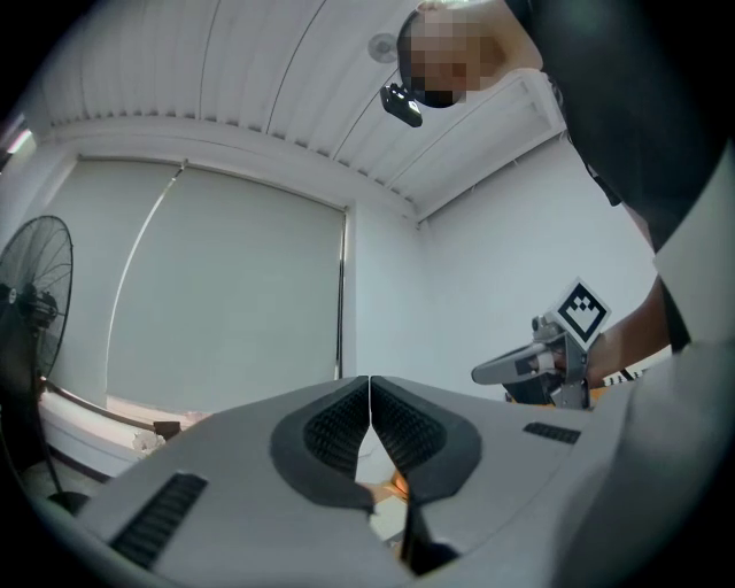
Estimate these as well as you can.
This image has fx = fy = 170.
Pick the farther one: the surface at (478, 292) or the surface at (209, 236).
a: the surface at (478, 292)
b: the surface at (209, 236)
a
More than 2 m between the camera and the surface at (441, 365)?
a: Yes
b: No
b
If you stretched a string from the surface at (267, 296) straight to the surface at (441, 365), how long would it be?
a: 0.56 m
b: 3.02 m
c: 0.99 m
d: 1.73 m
d
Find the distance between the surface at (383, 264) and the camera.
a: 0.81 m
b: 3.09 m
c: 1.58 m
c
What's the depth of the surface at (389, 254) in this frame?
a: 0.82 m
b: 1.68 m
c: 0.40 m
b
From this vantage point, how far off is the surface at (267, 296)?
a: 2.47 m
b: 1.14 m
b
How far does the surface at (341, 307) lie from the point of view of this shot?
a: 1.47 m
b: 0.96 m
a
